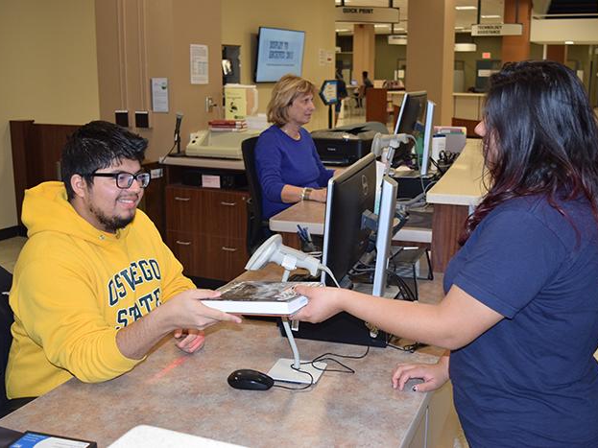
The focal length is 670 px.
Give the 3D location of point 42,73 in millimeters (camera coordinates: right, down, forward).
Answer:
(-2511, -1477, 6648)

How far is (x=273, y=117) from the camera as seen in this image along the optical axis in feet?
13.2

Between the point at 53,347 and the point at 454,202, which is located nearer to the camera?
the point at 53,347

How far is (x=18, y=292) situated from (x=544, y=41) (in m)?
18.0

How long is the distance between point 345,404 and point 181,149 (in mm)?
3789

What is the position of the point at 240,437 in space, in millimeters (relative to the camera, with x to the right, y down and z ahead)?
(-125, 456, 1437)

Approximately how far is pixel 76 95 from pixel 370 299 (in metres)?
6.36

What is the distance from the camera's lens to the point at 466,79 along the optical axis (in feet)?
98.7

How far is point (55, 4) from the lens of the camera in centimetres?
670

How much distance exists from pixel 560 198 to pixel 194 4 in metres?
4.29

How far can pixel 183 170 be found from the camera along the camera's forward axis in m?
4.97

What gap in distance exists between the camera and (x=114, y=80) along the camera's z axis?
201 inches

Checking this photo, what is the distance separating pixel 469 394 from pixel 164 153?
4062 mm

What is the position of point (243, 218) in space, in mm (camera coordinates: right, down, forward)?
(-389, -40, 4714)

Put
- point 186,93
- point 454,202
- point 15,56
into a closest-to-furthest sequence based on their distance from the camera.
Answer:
point 454,202
point 186,93
point 15,56

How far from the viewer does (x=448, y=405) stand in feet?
7.78

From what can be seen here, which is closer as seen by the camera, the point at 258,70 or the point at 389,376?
the point at 389,376

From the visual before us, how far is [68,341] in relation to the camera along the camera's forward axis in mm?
1634

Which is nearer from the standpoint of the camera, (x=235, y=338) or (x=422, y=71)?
(x=235, y=338)

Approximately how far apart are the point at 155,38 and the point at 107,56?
45 cm

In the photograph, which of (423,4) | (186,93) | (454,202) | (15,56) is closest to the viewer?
(454,202)

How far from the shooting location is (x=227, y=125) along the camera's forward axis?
5.06m

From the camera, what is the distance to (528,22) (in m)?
16.4
